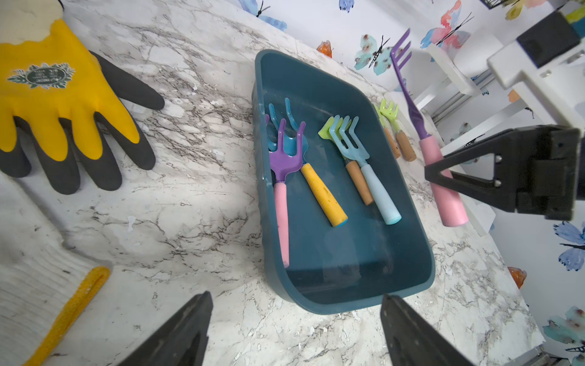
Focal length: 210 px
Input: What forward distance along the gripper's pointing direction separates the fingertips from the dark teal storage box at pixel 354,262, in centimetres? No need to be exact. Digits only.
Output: 16
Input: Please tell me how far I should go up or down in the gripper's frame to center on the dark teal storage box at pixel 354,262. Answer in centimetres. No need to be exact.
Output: down 14
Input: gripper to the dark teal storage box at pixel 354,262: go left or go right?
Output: right
